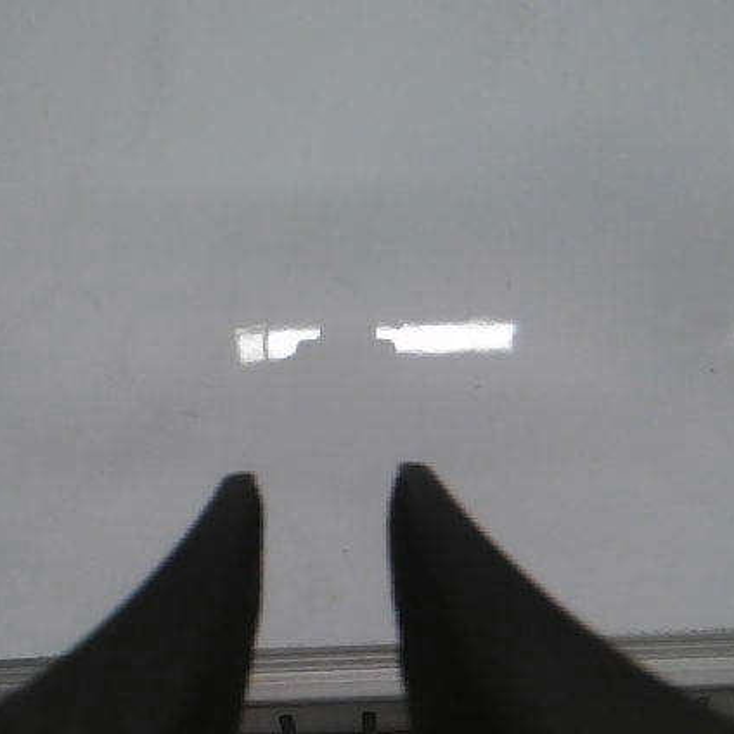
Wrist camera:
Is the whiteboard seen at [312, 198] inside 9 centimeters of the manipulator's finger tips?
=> No
